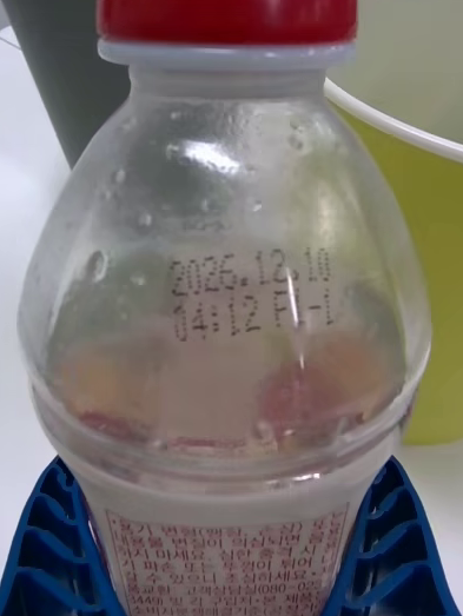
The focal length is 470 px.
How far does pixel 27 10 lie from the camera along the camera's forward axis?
0.933 ft

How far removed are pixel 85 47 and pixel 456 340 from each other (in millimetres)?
288

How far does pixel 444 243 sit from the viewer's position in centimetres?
18.0

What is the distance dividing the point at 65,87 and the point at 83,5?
0.219ft

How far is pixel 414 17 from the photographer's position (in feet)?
0.82

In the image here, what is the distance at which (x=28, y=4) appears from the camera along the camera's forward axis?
280mm

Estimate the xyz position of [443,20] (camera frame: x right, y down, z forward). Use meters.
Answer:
(0.117, -0.159, 0.250)

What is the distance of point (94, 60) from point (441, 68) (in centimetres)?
22.0

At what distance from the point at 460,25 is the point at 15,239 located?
401 millimetres

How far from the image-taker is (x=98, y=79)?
31.6cm

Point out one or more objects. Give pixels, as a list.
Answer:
- plastic bottle [225, 298]

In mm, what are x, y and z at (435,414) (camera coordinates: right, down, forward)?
(122, 64, 283)

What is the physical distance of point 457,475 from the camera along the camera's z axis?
1.008 feet

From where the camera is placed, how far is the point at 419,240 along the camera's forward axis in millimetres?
184

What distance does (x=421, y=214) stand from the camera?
175 millimetres
